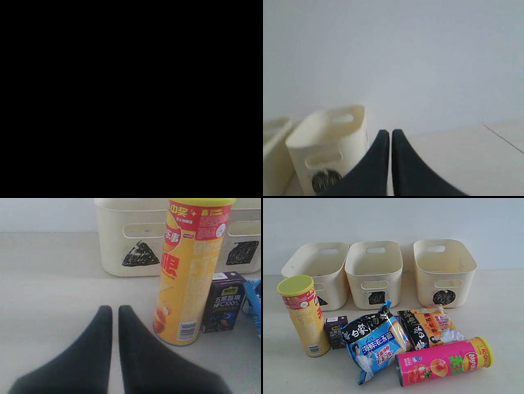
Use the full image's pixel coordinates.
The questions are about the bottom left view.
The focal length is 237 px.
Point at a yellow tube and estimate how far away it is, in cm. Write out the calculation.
Location: (191, 263)
Opposite edges: (162, 255), (214, 270)
Apparent size = √((214 - 162)² + (270 - 255)²) = 54 px
True size ≈ 6.1 cm
Distance = focal length × true size / apparent size = 237 × 6.1 / 54 = 26.8 cm
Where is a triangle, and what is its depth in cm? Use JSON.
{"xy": [141, 255], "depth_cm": 45.1}
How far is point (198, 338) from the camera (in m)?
0.349
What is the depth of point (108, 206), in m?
0.619
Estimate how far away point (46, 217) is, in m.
0.661
